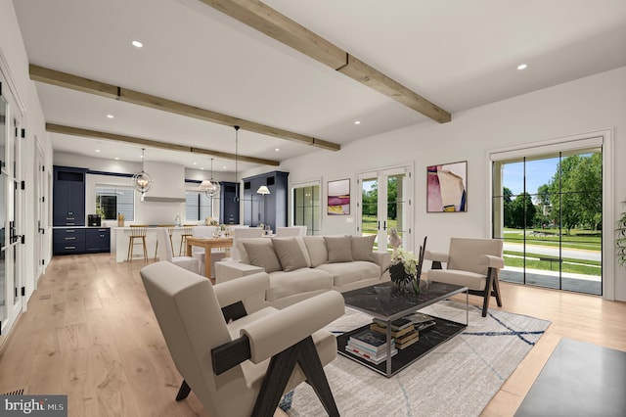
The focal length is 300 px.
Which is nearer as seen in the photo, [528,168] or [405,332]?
[405,332]

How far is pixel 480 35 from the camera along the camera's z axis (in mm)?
3020

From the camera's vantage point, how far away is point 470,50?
3.29 metres

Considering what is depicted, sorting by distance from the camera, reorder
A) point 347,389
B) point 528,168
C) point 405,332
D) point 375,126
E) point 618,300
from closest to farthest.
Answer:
point 347,389, point 405,332, point 618,300, point 528,168, point 375,126

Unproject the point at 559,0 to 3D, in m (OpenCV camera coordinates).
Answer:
(2.08, -1.75, 2.55)

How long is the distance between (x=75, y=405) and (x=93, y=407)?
114 millimetres

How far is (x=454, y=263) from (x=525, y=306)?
34.9 inches

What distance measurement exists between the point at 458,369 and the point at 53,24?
15.0ft

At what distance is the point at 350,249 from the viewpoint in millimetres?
4230

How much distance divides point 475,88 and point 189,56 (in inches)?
150

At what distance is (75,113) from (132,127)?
3.13 ft

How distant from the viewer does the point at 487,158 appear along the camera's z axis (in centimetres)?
485

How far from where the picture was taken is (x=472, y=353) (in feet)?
7.67

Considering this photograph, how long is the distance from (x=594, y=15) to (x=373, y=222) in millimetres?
4684

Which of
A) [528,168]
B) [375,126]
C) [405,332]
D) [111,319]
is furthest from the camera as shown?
[375,126]

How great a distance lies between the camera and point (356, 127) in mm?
6152

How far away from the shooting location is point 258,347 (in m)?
1.12

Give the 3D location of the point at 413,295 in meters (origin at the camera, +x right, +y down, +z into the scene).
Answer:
(0.86, 0.74, 2.59)

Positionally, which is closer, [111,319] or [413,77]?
[111,319]

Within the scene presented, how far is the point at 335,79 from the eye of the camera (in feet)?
13.3

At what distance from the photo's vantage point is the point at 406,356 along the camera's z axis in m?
2.20

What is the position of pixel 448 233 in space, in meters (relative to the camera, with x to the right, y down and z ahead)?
(2.41, 0.44, 5.36)

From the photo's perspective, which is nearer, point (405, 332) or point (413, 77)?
point (405, 332)
